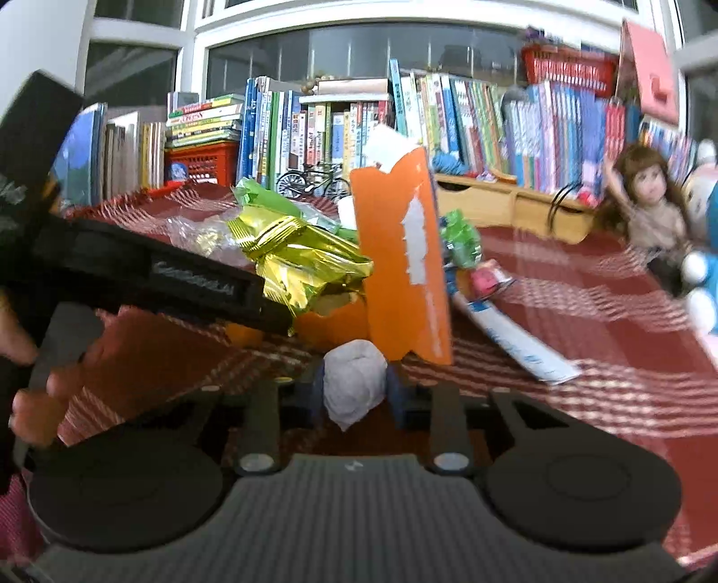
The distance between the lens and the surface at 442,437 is 6.4 centimetres.
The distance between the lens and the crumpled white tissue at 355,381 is 11.8 centimetres.
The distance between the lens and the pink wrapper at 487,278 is 27.4 centimetres.
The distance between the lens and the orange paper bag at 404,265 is 20.2 centimetres.
